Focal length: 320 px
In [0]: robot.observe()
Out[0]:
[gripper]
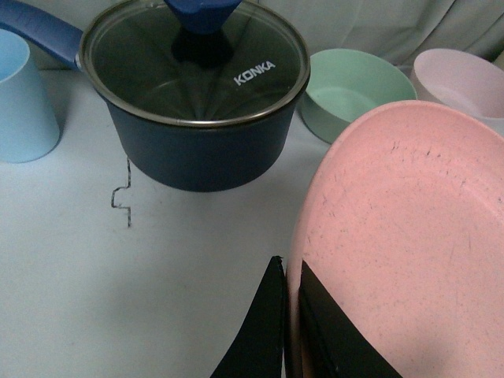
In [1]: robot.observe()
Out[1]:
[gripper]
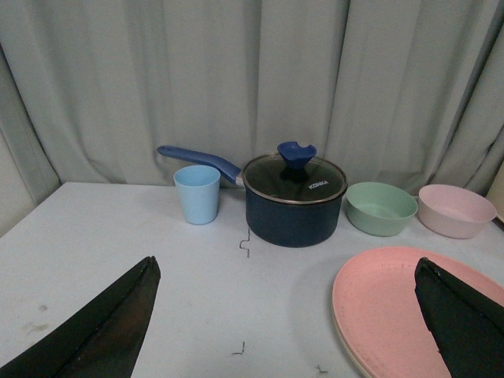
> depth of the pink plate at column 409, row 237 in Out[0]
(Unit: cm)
14.5 cm
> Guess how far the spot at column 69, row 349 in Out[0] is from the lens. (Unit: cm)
19.6 cm
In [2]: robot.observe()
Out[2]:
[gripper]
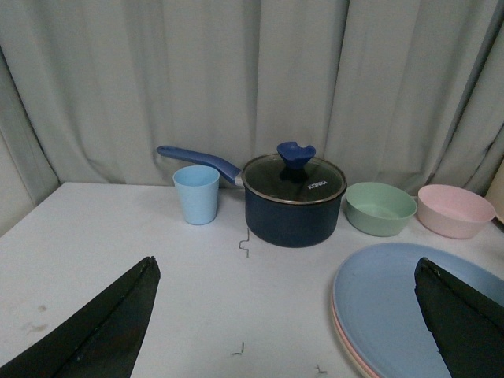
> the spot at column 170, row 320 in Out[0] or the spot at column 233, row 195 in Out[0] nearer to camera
the spot at column 170, row 320 in Out[0]
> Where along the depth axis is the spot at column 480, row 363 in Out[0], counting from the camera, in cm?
13.5 cm
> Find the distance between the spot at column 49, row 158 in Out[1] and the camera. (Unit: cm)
62.5 cm
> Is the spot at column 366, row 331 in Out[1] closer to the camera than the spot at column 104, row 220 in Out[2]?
yes
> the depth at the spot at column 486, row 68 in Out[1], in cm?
49.0 cm
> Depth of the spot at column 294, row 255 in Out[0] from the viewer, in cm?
8.9 cm
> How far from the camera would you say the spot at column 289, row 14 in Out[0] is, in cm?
31.4 cm
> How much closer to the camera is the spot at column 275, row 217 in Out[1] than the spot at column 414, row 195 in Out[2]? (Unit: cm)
15.3 cm
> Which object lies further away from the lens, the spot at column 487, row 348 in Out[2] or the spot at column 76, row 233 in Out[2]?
the spot at column 76, row 233 in Out[2]
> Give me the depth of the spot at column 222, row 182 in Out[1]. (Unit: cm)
65.2 cm
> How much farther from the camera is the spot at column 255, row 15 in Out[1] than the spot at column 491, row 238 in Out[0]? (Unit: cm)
29.9 cm
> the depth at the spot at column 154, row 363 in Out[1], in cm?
33.4 cm
